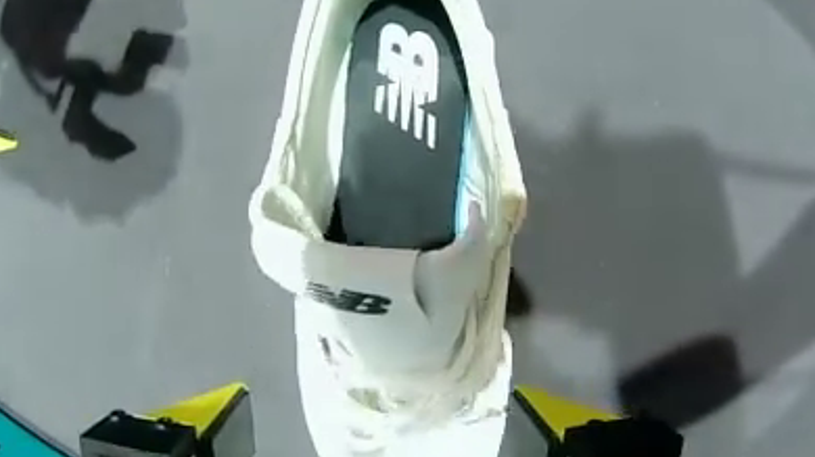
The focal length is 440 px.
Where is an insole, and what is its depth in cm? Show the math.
Pixel: (406, 99)
Endpoints: (345, 112), (464, 123)
Span in pixels = sqrt((464 - 345)**2 + (123 - 112)**2) = 120 px
Actual span ~ 5.5 cm
Distance from the camera = focal length * actual span / span in pixels = 440 * 5.5 / 120 = 20.2 cm
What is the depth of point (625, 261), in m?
0.23
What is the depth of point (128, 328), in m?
0.26
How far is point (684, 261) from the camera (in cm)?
22.5
